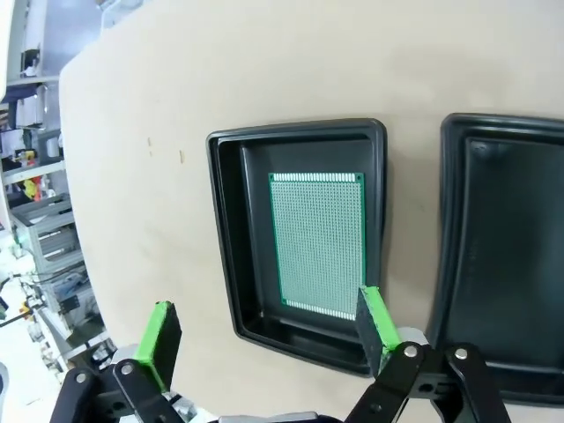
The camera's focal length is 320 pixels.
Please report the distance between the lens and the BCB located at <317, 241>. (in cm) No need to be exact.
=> The BCB located at <317, 241> sits about 25 centimetres away.
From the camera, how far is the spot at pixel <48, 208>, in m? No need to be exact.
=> Roughly 1.89 metres.
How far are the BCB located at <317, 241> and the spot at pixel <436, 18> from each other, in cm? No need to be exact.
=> ~18 centimetres
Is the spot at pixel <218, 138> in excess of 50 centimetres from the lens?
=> No
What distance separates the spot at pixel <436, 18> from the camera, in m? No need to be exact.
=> Maybe 0.15 metres.
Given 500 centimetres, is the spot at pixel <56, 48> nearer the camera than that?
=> Yes
